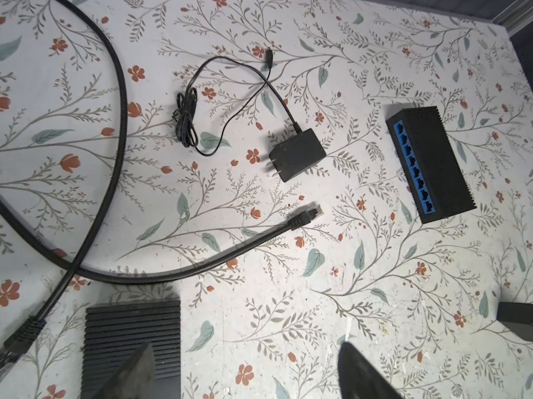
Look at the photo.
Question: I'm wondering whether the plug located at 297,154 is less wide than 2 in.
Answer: yes

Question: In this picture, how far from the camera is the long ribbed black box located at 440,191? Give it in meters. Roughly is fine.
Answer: Around 0.30 m.

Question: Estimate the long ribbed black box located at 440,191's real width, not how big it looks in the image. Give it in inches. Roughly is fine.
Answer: I'd put it at 3 in.

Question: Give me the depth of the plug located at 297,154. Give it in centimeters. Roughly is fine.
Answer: 26 cm.

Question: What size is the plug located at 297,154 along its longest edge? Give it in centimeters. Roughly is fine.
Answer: 5 cm end to end.

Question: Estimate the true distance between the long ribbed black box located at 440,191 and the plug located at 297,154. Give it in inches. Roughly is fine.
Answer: Approximately 8 in.

